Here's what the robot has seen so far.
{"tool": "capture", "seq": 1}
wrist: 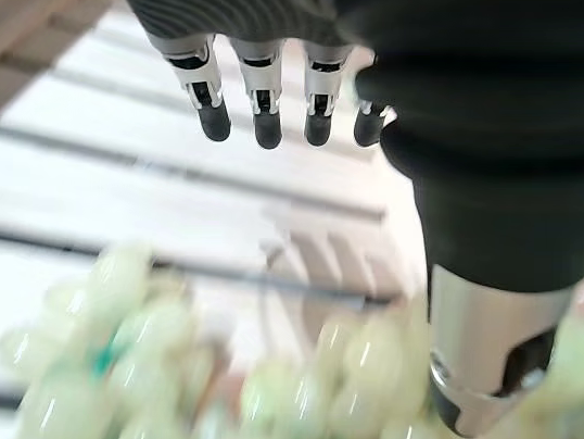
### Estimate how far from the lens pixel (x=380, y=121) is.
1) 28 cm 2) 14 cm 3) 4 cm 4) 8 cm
2

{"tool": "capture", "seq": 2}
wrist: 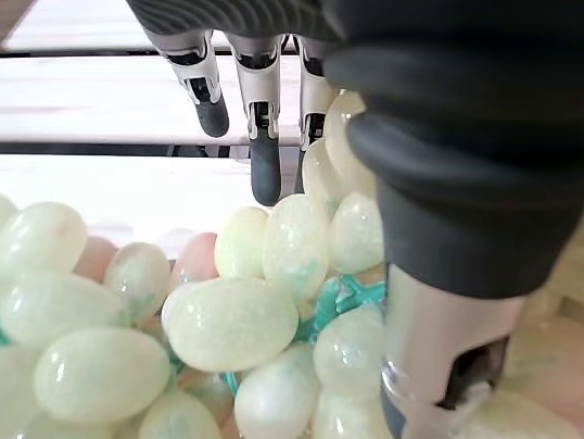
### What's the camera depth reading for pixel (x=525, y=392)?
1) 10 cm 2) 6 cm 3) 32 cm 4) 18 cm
1

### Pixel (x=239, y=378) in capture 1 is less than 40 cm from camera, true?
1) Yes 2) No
1

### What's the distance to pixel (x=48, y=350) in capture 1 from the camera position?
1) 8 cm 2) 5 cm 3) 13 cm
3

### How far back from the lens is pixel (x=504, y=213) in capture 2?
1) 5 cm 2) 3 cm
1

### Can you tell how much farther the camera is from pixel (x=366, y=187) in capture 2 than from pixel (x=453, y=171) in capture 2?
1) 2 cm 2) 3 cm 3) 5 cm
3

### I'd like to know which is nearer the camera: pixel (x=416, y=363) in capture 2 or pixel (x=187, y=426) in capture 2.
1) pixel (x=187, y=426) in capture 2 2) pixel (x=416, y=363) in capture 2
2

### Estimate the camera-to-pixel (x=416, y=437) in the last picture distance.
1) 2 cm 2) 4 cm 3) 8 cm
3

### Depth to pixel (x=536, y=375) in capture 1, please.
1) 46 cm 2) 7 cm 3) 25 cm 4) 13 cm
2

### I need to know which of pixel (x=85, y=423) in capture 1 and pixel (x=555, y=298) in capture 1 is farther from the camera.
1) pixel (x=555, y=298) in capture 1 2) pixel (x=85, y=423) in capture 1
2

